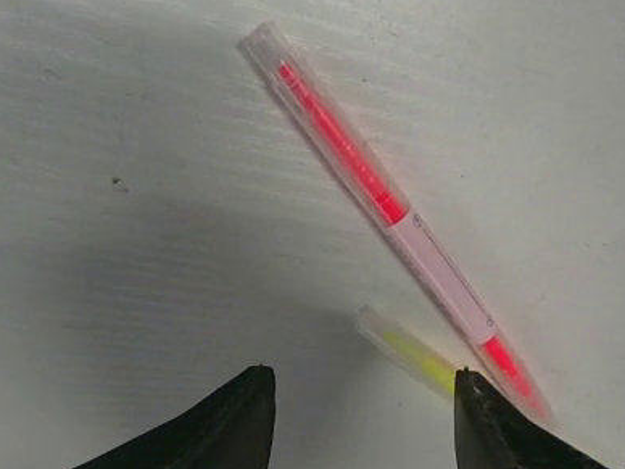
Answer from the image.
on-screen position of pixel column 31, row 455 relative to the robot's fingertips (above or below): below
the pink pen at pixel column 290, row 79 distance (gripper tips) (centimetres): 7.0
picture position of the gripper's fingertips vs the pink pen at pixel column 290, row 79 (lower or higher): lower
